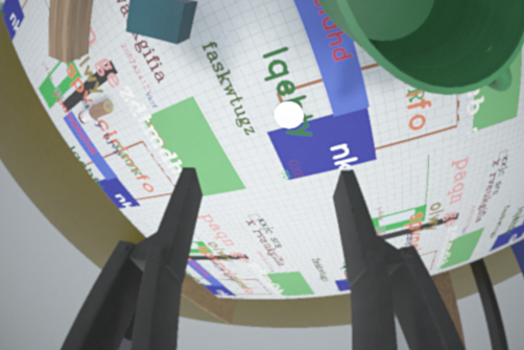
### What advance is still needed to bring the fingertips level with the block at (x=71, y=10)? Answer in cm.
8.2

### What's the sideways correction so the jaws line up with the spot at (x=201, y=257)? Answer in cm.
10.3 left

### What's the remaining forward stroke to the block at (x=161, y=17)? Answer in cm.
7.5

### What lateral correction lines the TCP up with the block at (x=71, y=10)? Answer in cm.
15.8 left

### would 20 centimetres of forward travel leave the gripper short of the coin at (x=288, y=114)
No.

